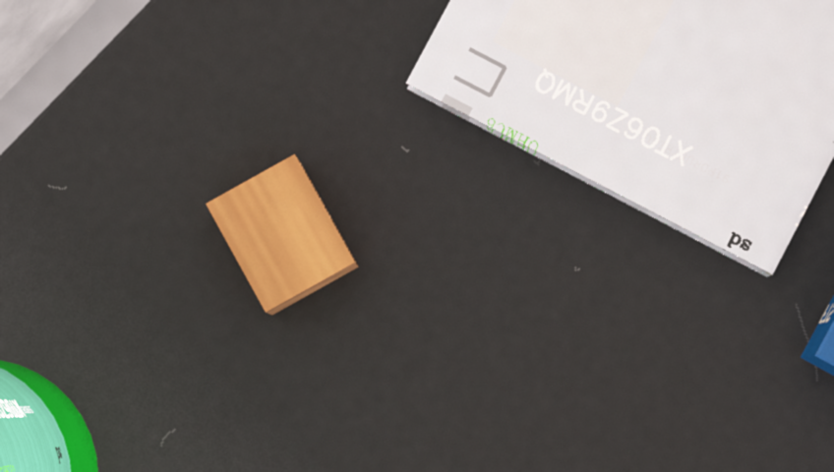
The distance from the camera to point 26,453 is 48.9 centimetres.
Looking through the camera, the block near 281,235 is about 56.3 centimetres away.
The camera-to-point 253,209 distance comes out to 56.4 centimetres.
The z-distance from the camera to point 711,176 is 57.0 centimetres.
